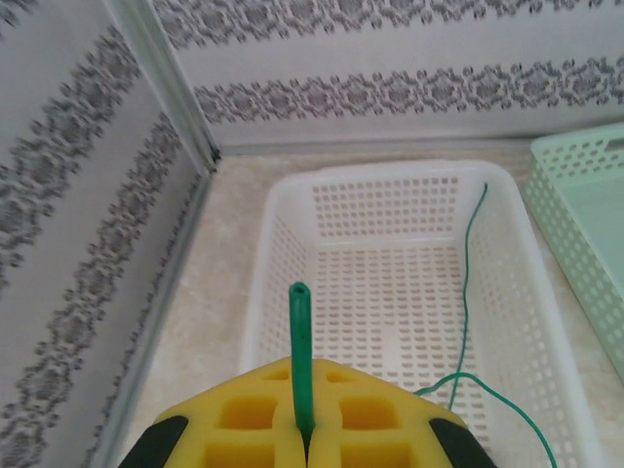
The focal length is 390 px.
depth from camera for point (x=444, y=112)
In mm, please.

565 millimeters

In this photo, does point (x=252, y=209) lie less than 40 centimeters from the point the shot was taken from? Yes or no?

no

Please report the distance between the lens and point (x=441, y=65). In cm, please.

50.7 centimeters

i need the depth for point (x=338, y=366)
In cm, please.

8.5 centimeters

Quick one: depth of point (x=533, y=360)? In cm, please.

31.1 centimeters

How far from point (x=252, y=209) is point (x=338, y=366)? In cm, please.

50.0 centimeters

